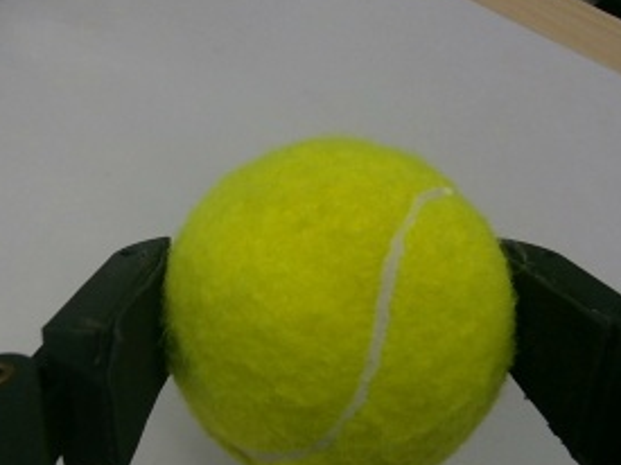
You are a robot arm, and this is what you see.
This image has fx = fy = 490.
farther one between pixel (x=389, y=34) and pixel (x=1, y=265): Pixel (x=389, y=34)
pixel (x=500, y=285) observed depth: 80 millimetres
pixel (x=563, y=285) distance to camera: 80 millimetres
